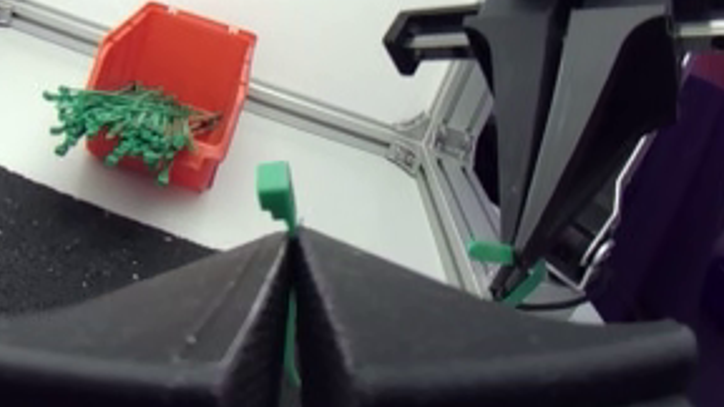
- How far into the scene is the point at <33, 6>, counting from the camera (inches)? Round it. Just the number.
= 27
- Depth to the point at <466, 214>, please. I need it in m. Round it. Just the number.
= 0.68
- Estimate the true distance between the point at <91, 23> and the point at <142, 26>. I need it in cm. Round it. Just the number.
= 22
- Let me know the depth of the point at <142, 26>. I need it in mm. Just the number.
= 575
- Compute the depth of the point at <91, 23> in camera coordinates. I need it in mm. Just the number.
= 726
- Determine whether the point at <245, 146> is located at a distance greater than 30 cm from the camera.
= Yes
